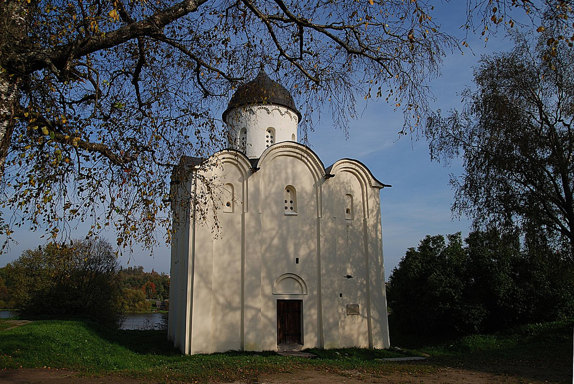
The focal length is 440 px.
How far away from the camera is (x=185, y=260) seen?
16328 mm

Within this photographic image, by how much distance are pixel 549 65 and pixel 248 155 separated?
1347 cm

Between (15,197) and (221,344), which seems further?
(221,344)

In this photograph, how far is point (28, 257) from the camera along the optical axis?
121 feet

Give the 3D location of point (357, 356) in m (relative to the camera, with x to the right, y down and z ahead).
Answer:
(2.38, 5.58, 14.75)

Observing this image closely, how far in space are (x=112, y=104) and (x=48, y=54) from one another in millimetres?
1337

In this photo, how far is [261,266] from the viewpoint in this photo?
52.3 feet

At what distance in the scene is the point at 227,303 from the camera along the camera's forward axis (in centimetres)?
1532

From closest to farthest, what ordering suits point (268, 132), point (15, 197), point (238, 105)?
point (15, 197), point (238, 105), point (268, 132)

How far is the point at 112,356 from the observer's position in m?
13.8

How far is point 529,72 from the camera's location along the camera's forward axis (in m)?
14.1

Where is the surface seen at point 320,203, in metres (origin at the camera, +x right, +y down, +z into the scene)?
(1.32, 0.44, 17.22)

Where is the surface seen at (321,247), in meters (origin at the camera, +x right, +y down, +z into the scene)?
(1.33, 2.12, 16.78)

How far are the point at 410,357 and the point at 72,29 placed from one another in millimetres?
14108

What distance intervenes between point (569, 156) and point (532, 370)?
20.9 feet

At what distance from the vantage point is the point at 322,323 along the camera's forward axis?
52.3 ft

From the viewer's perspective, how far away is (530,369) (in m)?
12.5

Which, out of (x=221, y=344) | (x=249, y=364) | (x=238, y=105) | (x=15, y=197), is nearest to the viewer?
(x=15, y=197)

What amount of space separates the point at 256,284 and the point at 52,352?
6.69 m

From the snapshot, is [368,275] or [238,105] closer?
[238,105]

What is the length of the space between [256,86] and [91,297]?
25.9m

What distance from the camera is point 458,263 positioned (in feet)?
71.7
